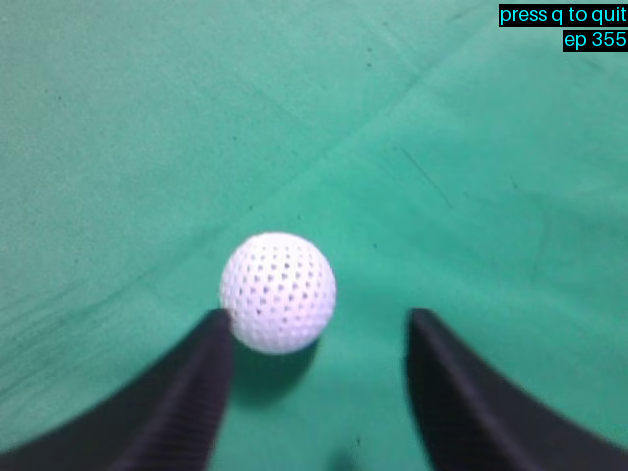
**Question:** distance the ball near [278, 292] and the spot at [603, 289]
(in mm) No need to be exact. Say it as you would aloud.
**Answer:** one hundred thirty-eight millimetres

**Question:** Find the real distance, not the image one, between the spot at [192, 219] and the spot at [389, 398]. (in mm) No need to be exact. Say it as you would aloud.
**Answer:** one hundred seven millimetres

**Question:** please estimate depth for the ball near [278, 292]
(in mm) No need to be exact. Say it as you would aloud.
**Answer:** one hundred fifty-four millimetres

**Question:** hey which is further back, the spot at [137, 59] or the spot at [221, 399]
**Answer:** the spot at [137, 59]

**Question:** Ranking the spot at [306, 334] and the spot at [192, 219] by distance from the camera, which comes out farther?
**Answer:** the spot at [192, 219]

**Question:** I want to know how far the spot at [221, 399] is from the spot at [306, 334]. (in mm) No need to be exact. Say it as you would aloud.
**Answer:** fifty-four millimetres

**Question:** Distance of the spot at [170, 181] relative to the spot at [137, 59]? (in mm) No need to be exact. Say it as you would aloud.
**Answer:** fifty-two millimetres

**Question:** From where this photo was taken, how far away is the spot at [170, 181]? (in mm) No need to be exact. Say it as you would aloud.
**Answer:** one hundred ninety-seven millimetres

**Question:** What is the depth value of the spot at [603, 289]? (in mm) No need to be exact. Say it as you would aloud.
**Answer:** two hundred millimetres

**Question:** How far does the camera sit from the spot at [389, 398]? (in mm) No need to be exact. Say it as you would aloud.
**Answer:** one hundred ninety-four millimetres

